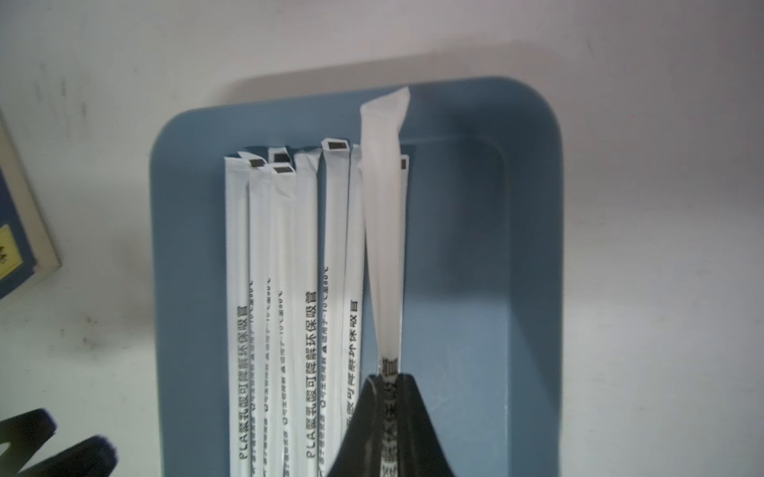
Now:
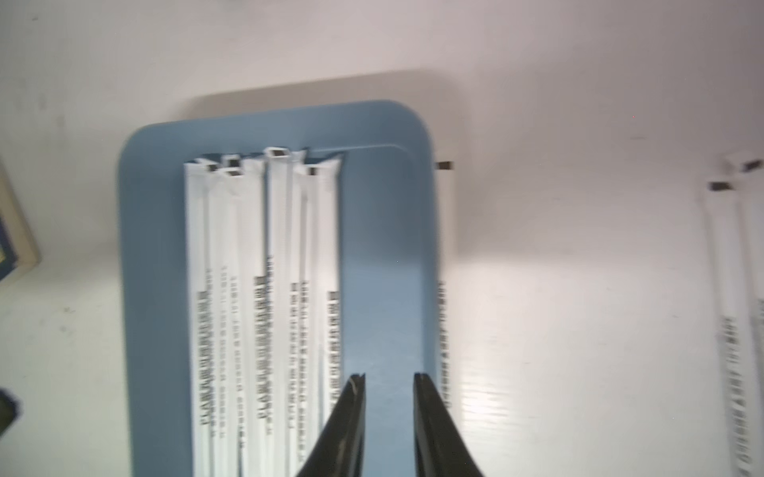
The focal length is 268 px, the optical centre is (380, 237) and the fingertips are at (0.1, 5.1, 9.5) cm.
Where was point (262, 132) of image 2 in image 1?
[317, 121]
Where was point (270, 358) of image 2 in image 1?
[323, 388]
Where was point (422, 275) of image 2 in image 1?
[510, 308]
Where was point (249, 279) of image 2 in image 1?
[299, 295]
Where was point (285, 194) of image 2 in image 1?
[345, 194]
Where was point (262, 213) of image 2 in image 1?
[316, 217]
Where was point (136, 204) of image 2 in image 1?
[171, 204]
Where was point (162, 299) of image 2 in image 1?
[198, 315]
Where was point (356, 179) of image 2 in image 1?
[425, 181]
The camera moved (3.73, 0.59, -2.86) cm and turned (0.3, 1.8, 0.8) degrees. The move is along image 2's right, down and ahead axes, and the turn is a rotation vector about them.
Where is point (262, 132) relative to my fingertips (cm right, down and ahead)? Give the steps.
Same point in image 1: (317, 121)
Lens distortion: small
Without the rotation = (317, 121) rotated by (-0.3, -1.8, -0.8) degrees = (307, 123)
Parallax in x = 307 - 262 = 45 px
Pixels from centre = 307 - 380 = -73 px
Depth = (focal length * move right - pixels from centre * move ahead) / parallax = (268 * 3.73 - (-73) * (-2.86)) / 45 = (999.64 - 208.78) / 45 = 790.86 / 45 = 17.6 cm
Right of the camera ~ -7.8 cm
Down from the camera ~ -6.4 cm
Offset = (right, down, depth) - fingertips = (-7.8, -6.4, 17.6) - (0.1, 5.1, 9.5) = (-7.9, -11.5, 8.1) cm
Would closing now pinch that exact spot? no
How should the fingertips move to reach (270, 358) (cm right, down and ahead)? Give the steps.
Same point in image 1: (323, 388)
Lens distortion: small
Without the rotation = (323, 388) rotated by (-0.3, -1.8, -0.8) degrees = (316, 392)
Parallax in x = 316 - 270 = 46 px
Pixels from centre = 316 - 380 = -64 px
Depth = (focal length * move right - pixels from centre * move ahead) / parallax = (268 * 3.73 - (-64) * (-2.86)) / 46 = (999.64 - 183.04) / 46 = 816.6 / 46 = 17.8 cm
Right of the camera ~ -7.3 cm
Down from the camera ~ 7.5 cm
Offset = (right, down, depth) - fingertips = (-7.3, 7.5, 17.8) - (0.1, 5.1, 9.5) = (-7.4, 2.4, 8.3) cm
Would closing now pinch that exact spot? no
